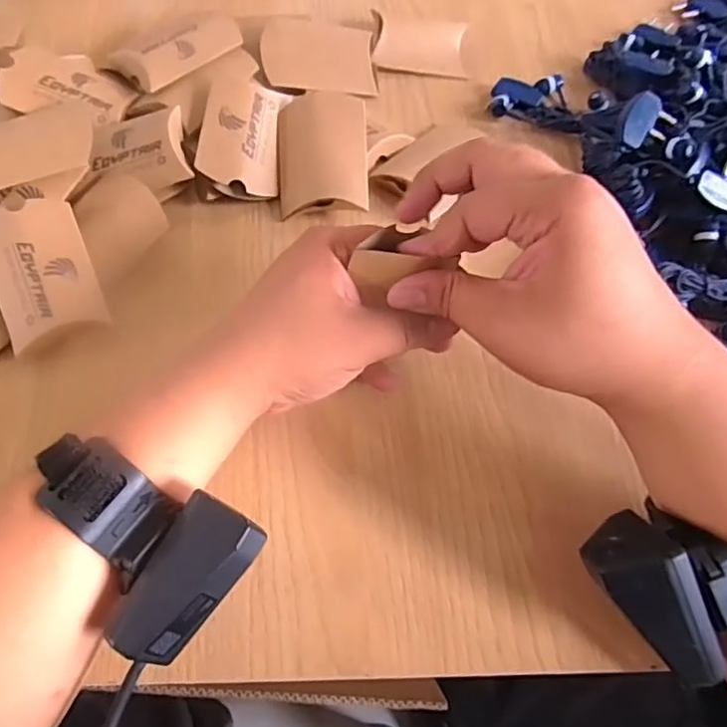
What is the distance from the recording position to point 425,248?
0.862ft

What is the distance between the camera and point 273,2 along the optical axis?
477 millimetres

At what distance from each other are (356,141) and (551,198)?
187 mm

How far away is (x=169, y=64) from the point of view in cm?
38.4

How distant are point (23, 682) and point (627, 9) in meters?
0.619

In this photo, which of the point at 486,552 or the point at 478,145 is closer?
the point at 478,145

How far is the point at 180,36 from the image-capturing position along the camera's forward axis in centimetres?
39.8

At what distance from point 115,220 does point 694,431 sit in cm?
31.0

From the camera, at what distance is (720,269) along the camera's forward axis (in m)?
0.382

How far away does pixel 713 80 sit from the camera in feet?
1.402

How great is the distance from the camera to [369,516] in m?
0.297

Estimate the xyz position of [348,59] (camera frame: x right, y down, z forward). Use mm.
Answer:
(-15, -221, 429)

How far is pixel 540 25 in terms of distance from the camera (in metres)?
0.501

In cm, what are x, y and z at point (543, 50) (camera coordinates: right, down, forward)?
(13.4, -24.2, 48.2)

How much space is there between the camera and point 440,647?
0.897 ft

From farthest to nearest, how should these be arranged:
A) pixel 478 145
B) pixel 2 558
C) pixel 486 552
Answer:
pixel 486 552, pixel 478 145, pixel 2 558

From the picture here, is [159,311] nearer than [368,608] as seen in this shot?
No

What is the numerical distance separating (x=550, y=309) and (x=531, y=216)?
0.119ft

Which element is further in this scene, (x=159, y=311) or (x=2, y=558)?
(x=159, y=311)

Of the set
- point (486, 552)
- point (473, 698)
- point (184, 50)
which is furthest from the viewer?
point (473, 698)

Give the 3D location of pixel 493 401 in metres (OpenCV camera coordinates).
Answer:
(0.070, 0.023, 0.335)

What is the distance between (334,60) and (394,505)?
32.3 cm

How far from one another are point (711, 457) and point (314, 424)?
0.176m
